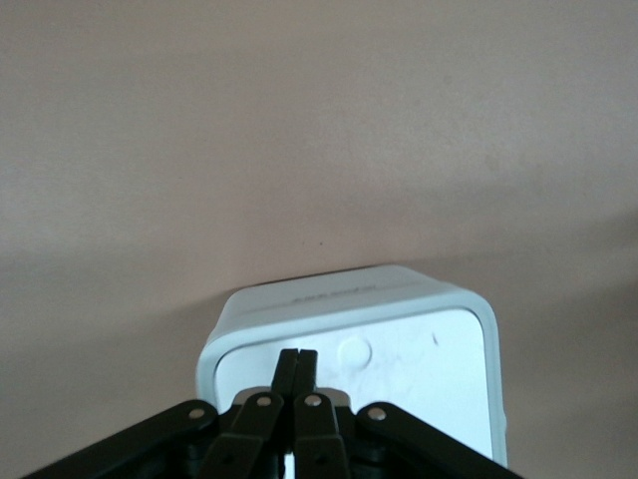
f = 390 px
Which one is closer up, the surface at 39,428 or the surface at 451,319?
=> Of the surface at 39,428 and the surface at 451,319, the shallower in depth is the surface at 451,319.
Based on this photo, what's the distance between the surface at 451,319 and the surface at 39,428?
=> The surface at 451,319 and the surface at 39,428 are 0.30 m apart.
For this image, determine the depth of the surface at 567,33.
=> Seen from the camera, the surface at 567,33 lies at a depth of 0.31 m.
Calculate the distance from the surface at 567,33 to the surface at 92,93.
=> Taking depth into account, the surface at 567,33 and the surface at 92,93 are 0.36 m apart.
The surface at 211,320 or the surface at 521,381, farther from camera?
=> Measured from the camera, the farther of the surface at 211,320 and the surface at 521,381 is the surface at 521,381.
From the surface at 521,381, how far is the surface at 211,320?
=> The surface at 521,381 and the surface at 211,320 sit about 0.27 m from each other.
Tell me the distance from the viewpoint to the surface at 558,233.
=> The camera is separated from the surface at 558,233 by 0.33 m.
